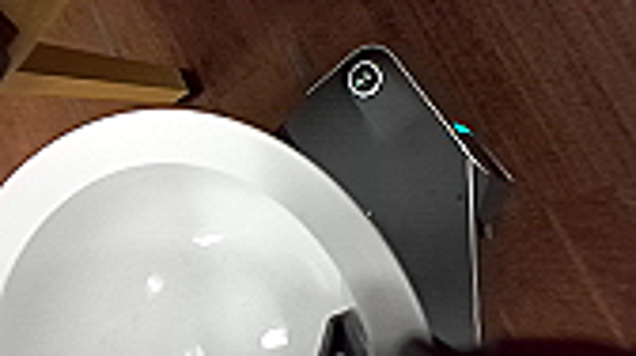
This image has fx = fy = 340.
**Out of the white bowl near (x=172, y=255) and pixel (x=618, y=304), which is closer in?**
The white bowl near (x=172, y=255).

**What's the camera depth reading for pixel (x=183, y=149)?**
About 14.7 centimeters.

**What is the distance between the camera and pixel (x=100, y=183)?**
About 15.3 centimeters.

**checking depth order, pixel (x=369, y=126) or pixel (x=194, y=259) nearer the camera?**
Pixel (x=194, y=259).

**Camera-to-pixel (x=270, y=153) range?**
About 14.0 centimeters.

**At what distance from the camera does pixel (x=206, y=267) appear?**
About 17.9 centimeters.

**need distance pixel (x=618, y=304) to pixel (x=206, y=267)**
About 83.4 centimeters.

